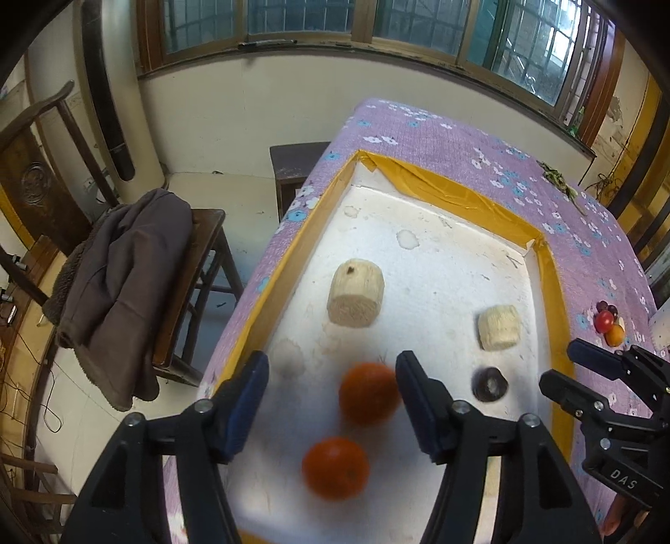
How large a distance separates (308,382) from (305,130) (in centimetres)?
135.0

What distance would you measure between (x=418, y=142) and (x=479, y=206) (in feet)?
0.676

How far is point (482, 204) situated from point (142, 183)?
1.768 meters

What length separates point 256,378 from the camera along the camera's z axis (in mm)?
99

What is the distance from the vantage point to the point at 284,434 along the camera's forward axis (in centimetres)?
12.7

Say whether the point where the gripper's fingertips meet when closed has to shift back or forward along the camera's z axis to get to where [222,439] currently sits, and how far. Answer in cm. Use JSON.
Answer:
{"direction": "back", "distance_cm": 6.7}

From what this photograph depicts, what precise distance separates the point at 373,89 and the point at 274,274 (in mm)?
1207

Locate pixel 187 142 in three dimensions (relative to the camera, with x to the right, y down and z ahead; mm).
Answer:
(-932, -949, 1287)

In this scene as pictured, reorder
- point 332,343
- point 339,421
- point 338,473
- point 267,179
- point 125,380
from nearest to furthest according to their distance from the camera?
point 338,473 → point 339,421 → point 332,343 → point 125,380 → point 267,179

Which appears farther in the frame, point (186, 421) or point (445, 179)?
point (445, 179)

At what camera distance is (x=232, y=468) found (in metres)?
0.111

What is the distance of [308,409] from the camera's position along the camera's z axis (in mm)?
137

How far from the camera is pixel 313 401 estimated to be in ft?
0.459

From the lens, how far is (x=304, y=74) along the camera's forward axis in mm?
892

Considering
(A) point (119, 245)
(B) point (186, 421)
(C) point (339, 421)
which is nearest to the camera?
(B) point (186, 421)

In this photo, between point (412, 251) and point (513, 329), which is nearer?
point (513, 329)

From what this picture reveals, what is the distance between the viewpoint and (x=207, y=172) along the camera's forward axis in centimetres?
149.5

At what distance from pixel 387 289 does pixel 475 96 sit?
4.000ft

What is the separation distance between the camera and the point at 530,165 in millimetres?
420

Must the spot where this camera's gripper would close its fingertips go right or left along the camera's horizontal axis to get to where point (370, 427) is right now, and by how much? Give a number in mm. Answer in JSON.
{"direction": "right", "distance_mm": 24}

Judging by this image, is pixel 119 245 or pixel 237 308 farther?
pixel 119 245

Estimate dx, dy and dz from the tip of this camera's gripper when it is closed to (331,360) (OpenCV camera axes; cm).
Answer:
(0.0, 1.0, 2.4)

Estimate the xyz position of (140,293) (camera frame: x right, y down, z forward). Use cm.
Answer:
(-36.9, 1.0, 39.9)

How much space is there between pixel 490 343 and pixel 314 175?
0.244 meters

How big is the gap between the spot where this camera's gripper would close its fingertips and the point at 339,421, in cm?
4.3

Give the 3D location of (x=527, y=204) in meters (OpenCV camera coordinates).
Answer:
(0.318, -0.135, 0.310)

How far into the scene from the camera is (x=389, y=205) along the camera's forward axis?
0.796 ft
